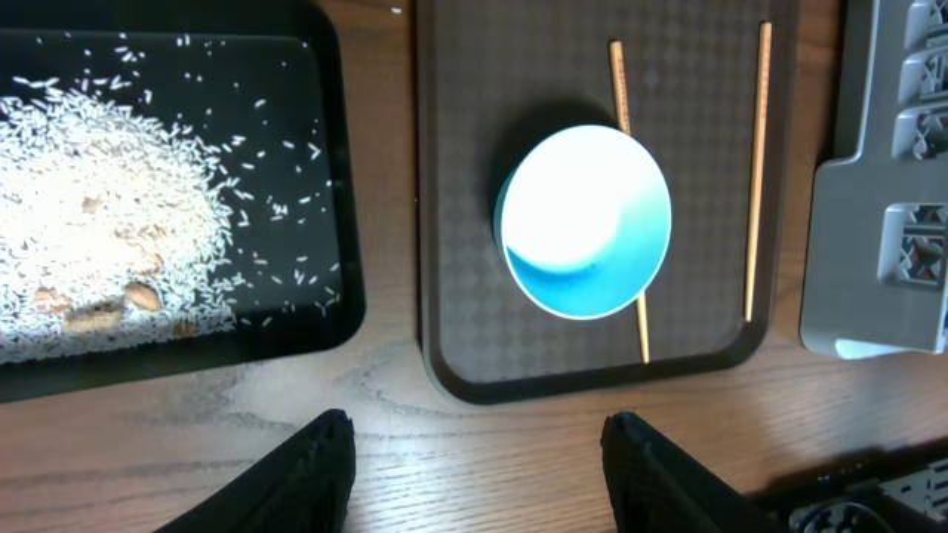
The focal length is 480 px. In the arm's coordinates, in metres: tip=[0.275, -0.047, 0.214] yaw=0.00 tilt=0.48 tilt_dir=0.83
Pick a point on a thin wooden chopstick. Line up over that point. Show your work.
Thin wooden chopstick: pixel (616, 59)
Spot straight below the gripper: (366, 292)
Gap right in the picture ≈ 0.181 m
Gap up in the picture ≈ 0.154 m
Picture right, in the arm's axes = (cos(yaw), sin(yaw)) = (cos(0.00), sin(0.00)) = (1.000, 0.000)
Picture up, in the arm's axes = (-sin(yaw), cos(yaw)) = (0.000, 1.000)
Move = gap right · picture right + gap up · picture up = 0.181 · (1.000, 0.000) + 0.154 · (0.000, 1.000) = (0.181, 0.154) m
Goal = tip + move = (0.275, -0.047) + (0.181, 0.154) = (0.456, 0.107) m
Distance to move = √(0.181² + 0.154²) = 0.238 m
Lined up to begin with (within 0.02 m)? 0.238 ≥ 0.02, so no
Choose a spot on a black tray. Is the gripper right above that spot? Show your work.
Black tray: pixel (514, 73)
Spot straight below the gripper: (366, 292)
Gap right in the picture ≈ 0.103 m
Gap up in the picture ≈ 0.138 m
Picture right, in the arm's axes = (cos(yaw), sin(yaw)) = (cos(0.00), sin(0.00)) = (1.000, 0.000)
Picture up, in the arm's axes = (-sin(yaw), cos(yaw)) = (0.000, 1.000)
Move = gap right · picture right + gap up · picture up = 0.103 · (1.000, 0.000) + 0.138 · (0.000, 1.000) = (0.103, 0.138) m
Goal = tip + move = (0.275, -0.047) + (0.103, 0.138) = (0.378, 0.091) m
Distance to move = √(0.103² + 0.138²) = 0.172 m
Lined up (within 0.02 m)? 0.172 ≥ 0.02, so no
